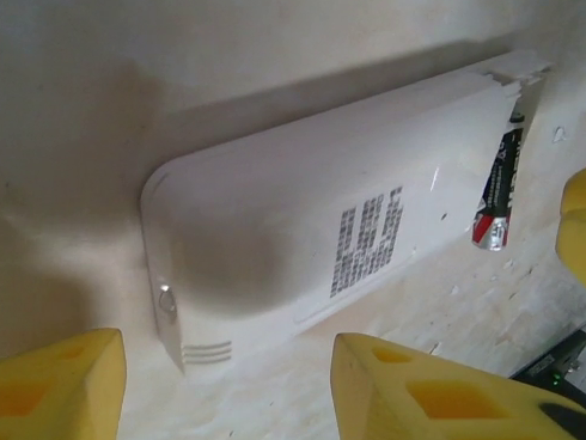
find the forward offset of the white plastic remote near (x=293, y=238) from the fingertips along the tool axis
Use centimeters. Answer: 1 cm
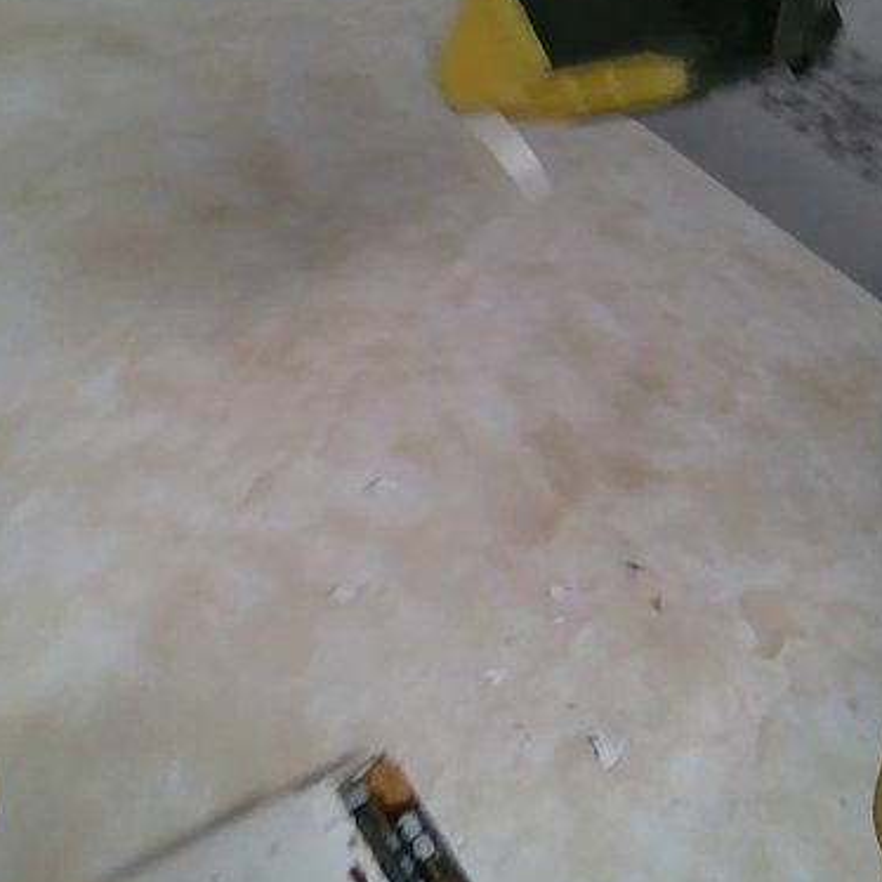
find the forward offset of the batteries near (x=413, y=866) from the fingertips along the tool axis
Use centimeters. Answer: 9 cm
